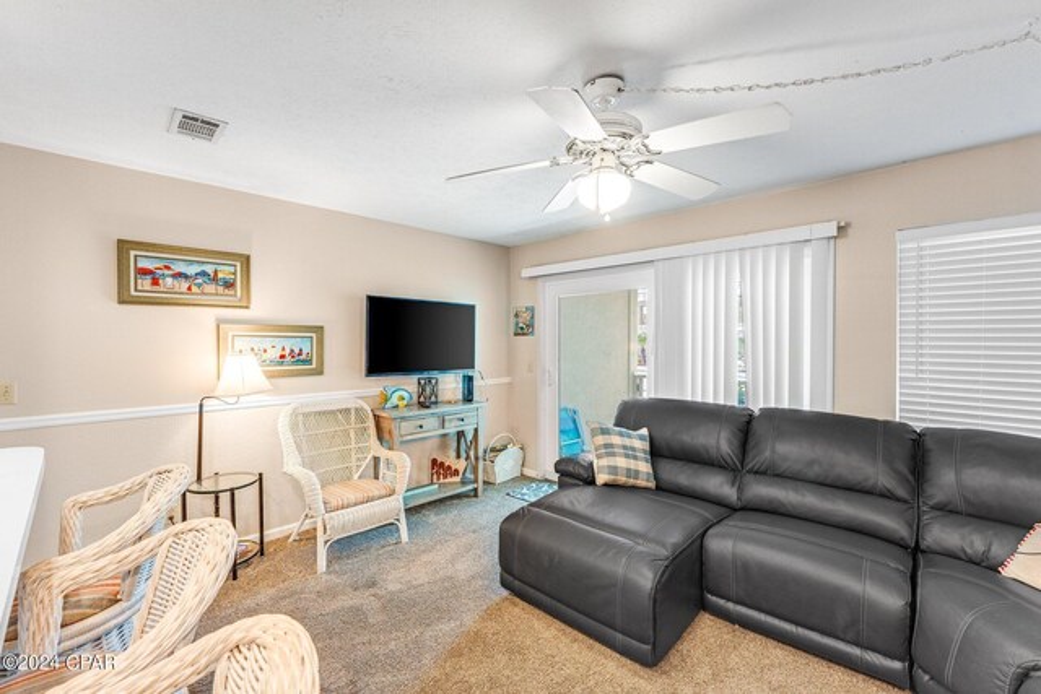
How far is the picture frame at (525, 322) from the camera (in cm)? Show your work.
Edges: (524, 305), (524, 337)
Actual size ≈ 33.3 cm
Apparent size = 337 - 305 = 32 px
Focal length ≈ 460 px
Depth = focal length * actual size / apparent size = 460 * 33.3 / 32 = 478.7 cm
